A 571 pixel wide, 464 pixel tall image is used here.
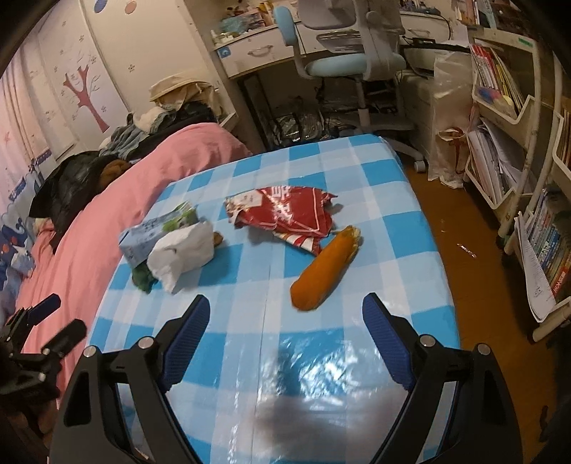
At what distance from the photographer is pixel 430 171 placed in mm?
779

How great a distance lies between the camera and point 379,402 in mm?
112

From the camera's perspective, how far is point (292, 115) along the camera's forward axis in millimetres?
1212

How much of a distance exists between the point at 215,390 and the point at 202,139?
2.272ft

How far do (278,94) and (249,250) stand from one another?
60.20 inches

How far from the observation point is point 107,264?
0.329 metres

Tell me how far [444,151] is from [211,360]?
37.73 inches

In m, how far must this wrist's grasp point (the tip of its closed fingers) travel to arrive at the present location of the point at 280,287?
0.079

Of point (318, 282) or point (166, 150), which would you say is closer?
point (318, 282)

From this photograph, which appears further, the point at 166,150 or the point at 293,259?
the point at 166,150

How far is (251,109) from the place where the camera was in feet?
3.686

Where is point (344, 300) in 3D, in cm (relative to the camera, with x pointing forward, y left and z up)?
(17.8, -5.0, -5.1)

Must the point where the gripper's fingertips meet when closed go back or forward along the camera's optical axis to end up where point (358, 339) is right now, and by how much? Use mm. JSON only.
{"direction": "forward", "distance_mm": 21}

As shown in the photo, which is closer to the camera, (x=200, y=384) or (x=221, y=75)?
(x=200, y=384)

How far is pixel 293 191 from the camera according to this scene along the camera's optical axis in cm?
25.7

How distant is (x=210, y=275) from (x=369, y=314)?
194 millimetres

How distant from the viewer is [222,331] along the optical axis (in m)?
0.193

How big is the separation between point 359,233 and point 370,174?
0.114m

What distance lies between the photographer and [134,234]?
0.249 m

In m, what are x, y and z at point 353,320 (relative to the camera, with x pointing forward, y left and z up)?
(0.163, -0.054, -0.065)

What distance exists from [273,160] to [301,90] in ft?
4.306

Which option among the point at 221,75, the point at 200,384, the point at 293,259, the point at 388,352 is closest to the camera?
the point at 388,352

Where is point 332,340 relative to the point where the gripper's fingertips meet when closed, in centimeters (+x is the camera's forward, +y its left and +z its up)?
(2.8, -3.6, -4.3)

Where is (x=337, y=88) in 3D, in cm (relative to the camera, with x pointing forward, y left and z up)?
(116.7, -33.8, 99.3)

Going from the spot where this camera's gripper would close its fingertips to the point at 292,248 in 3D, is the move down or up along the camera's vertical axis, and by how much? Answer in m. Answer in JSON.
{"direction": "up", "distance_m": 0.027}

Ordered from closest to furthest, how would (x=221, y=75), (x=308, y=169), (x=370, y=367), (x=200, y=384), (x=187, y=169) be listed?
(x=370, y=367)
(x=200, y=384)
(x=308, y=169)
(x=187, y=169)
(x=221, y=75)

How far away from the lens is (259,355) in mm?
167
